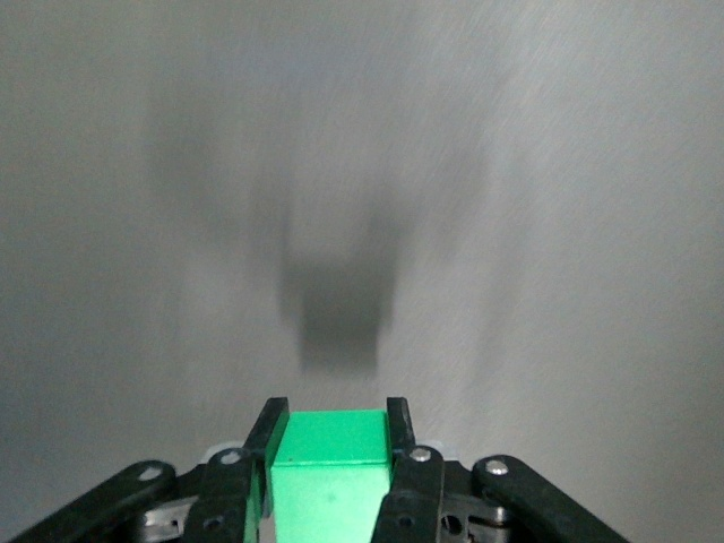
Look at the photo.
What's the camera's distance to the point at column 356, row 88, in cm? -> 18.3 cm
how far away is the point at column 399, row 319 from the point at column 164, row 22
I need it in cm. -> 16.2 cm
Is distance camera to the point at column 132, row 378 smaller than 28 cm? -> yep
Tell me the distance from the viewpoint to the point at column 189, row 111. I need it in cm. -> 18.8 cm
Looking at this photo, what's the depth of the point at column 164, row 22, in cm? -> 18.1 cm
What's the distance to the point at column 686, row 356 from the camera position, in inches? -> 7.8 in
